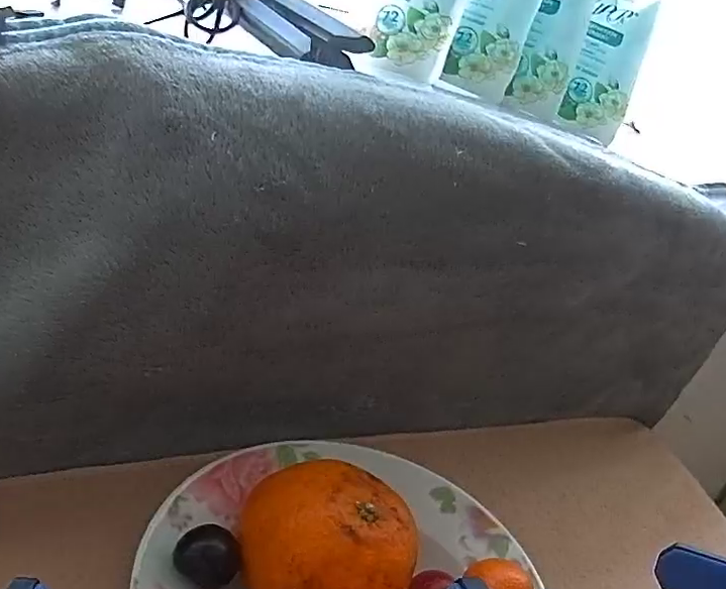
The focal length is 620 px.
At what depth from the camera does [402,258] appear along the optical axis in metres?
0.264

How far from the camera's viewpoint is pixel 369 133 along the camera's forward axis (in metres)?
0.230

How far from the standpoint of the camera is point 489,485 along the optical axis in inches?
13.37

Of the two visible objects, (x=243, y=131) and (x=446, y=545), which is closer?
(x=243, y=131)

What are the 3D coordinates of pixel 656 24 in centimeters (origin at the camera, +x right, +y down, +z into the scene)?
(26.3, -24.5, 46.5)

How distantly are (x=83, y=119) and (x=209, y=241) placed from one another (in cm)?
6.1

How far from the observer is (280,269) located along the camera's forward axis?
233 millimetres

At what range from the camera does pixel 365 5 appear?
431mm

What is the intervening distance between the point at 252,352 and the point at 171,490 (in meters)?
0.077

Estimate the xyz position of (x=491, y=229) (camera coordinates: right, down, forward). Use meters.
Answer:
(0.059, -0.031, 0.280)

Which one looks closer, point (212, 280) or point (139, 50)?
point (139, 50)

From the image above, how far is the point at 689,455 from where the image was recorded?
59.4 cm

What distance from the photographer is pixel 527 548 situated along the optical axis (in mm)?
310

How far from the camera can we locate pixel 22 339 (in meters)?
0.188

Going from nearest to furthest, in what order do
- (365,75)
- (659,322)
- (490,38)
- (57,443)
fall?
(57,443), (365,75), (659,322), (490,38)

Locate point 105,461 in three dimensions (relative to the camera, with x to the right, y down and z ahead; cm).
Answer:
(-11.3, 7.2, 24.8)

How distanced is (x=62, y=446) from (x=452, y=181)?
19.6 centimetres

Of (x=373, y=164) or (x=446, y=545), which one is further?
(x=446, y=545)

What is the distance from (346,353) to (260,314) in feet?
0.183

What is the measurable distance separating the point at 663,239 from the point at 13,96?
34.1 cm

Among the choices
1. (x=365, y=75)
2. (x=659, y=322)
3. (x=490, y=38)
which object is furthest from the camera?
(x=490, y=38)

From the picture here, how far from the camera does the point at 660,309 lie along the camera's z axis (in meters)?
0.382

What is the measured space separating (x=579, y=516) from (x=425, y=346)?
0.502 feet
